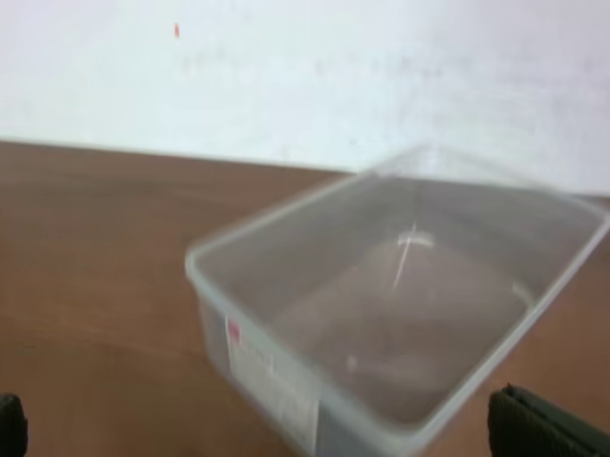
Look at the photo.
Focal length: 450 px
[request] Report the depth value at the container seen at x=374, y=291.
[reply] 43.6 centimeters
[request] The container: left or right of the hand?
[reply] right
